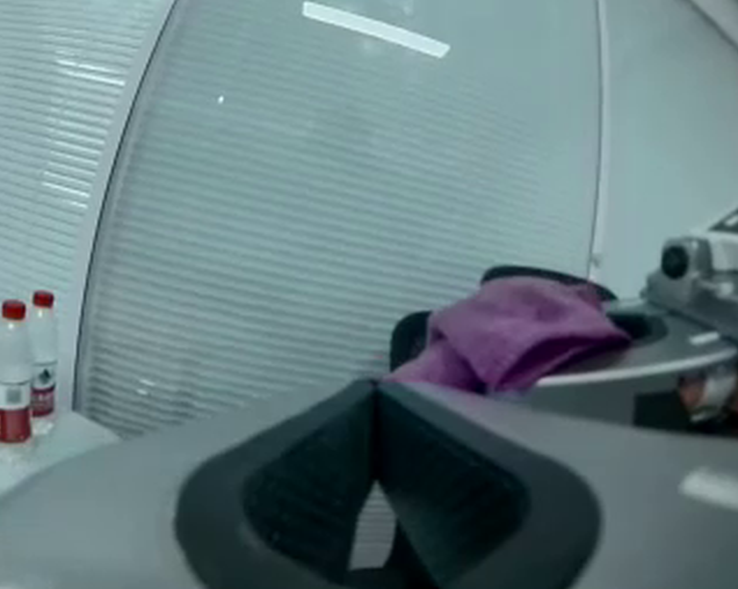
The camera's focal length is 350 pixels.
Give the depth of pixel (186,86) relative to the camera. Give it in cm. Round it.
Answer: 59 centimetres
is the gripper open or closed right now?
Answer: it's closed, with the fingertips meeting.
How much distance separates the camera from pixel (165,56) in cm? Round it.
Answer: 57 centimetres
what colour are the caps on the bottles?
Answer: red
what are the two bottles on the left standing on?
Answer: they're standing on a white surface that looks like a tabletop.
